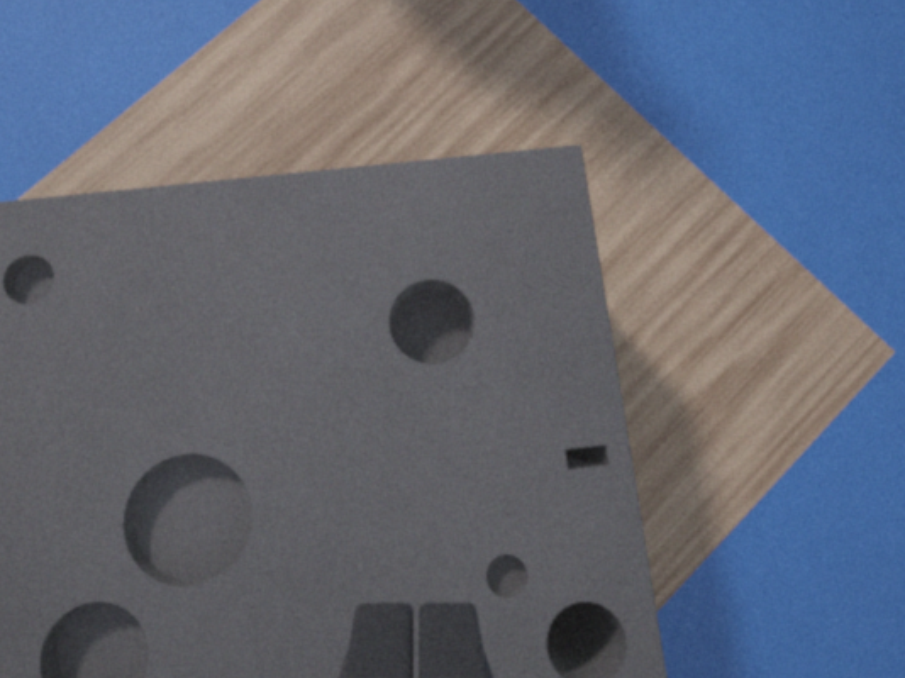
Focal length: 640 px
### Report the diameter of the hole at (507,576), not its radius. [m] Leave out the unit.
0.010

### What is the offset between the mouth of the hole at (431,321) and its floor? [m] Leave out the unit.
0.012

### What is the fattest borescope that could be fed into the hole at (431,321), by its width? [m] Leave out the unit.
0.021

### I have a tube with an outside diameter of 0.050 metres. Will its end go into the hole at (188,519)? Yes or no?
no

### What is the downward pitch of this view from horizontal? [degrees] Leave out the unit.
81

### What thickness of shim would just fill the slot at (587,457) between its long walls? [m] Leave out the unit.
0.005

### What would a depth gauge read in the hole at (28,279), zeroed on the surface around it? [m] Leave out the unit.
0.005

